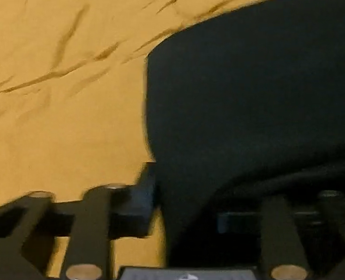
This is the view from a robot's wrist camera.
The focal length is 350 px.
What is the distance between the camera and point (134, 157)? 8.6 inches.
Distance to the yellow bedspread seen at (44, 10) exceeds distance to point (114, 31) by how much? 3.1 inches.
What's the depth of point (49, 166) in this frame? 9.1 inches.
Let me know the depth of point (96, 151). 9.0 inches.
